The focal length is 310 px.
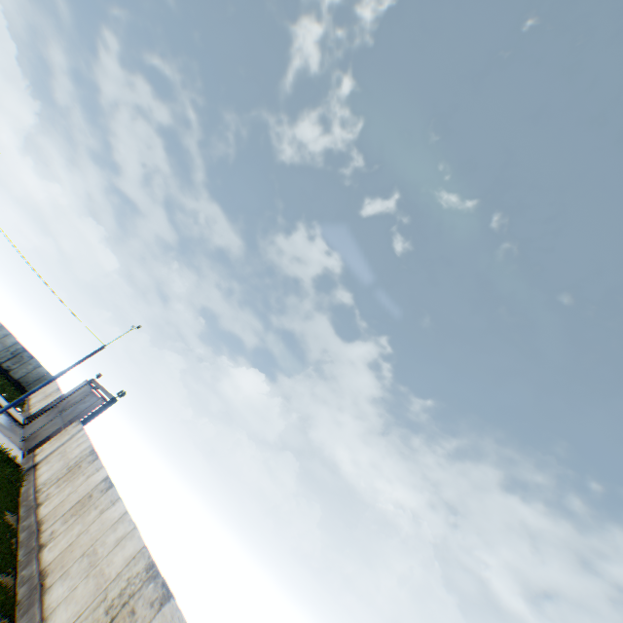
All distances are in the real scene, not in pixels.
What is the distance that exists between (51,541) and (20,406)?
28105 mm

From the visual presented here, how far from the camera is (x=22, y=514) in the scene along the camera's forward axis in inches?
580

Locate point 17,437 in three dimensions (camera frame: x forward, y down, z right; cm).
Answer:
(2408, 974, -2276)

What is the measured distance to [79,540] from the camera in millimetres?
11523

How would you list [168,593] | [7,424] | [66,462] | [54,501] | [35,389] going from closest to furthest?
1. [168,593]
2. [54,501]
3. [66,462]
4. [35,389]
5. [7,424]

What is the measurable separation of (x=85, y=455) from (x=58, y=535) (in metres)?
5.72

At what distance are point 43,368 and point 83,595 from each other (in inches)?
1560

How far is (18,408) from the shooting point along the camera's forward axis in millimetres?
31656

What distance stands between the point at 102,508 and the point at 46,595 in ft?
9.20

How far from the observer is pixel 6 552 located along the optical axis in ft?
39.1

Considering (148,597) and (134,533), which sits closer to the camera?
(148,597)

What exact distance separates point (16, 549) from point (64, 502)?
6.40 feet

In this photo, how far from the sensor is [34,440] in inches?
922

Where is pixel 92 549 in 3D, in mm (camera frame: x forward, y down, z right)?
(10836, 8279, -7602)

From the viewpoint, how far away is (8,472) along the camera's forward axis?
54.7ft

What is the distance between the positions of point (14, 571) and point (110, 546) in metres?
4.71

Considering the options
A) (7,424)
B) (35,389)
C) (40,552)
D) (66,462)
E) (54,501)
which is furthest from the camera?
(7,424)

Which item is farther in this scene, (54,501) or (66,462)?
(66,462)

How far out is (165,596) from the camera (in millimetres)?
8211

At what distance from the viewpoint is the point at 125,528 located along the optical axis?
11047 millimetres

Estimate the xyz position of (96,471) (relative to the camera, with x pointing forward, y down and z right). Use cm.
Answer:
(1522, 782, -1049)

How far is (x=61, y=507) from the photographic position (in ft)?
45.5

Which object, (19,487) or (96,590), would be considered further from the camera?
(19,487)
